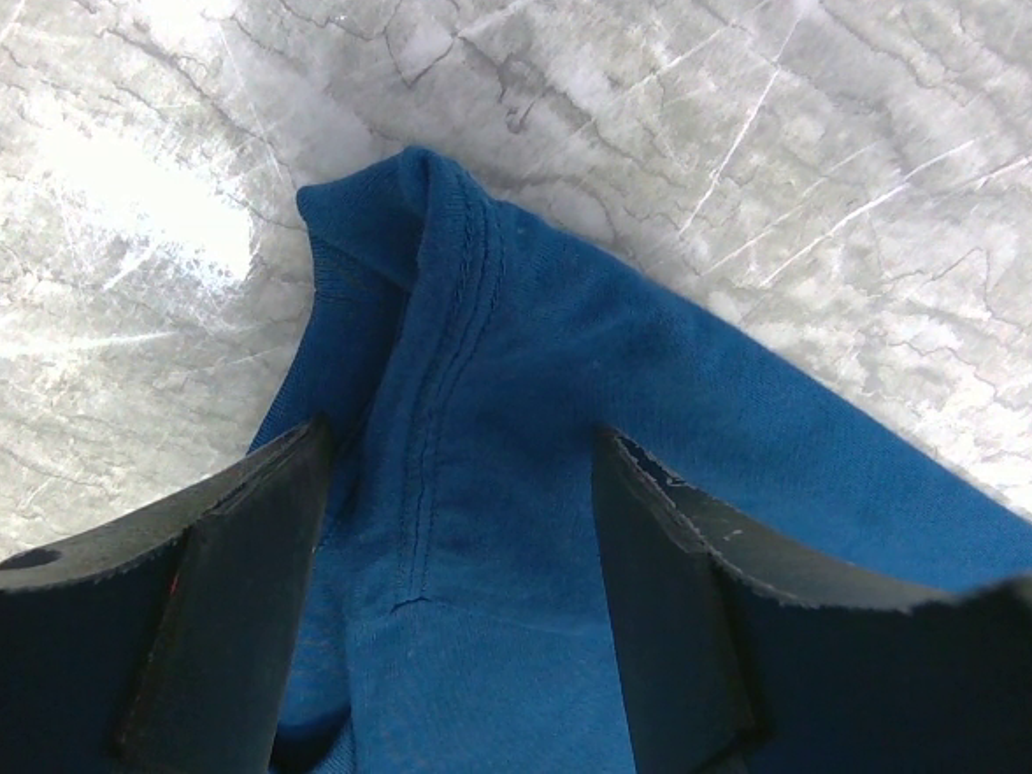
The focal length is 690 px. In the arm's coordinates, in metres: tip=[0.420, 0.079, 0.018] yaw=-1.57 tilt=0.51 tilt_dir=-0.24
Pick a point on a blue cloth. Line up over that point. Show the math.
Blue cloth: pixel (478, 336)
Going straight down, the gripper lands at: (457, 435)
Error right in the picture: about 0.004 m
Error up in the picture: about 0.024 m
Picture right, in the arm's axes = (cos(yaw), sin(yaw)) = (cos(-1.57), sin(-1.57)) = (0.001, -1.000)
Picture up, in the arm's axes = (-sin(yaw), cos(yaw)) = (1.000, 0.001)
Move = error right * picture right + error up * picture up = 0.004 * (0.001, -1.000) + 0.024 * (1.000, 0.001) = (0.024, -0.004) m
Goal = tip + move = (0.420, 0.079) + (0.024, -0.004) = (0.444, 0.075) m
Distance to move = sqrt(0.024^2 + (-0.004)^2) = 0.024 m
Lined up to begin with (within 0.02 m)? 0.024 >= 0.02, so no
